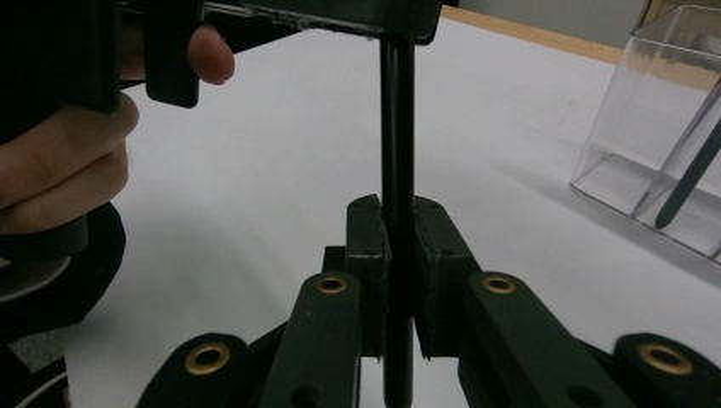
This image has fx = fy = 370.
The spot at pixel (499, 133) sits 305 millimeters from the camera.
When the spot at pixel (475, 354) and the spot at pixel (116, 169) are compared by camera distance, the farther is the spot at pixel (116, 169).
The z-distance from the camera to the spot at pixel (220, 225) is 253 millimeters.
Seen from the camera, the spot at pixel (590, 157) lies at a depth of 229 millimeters.
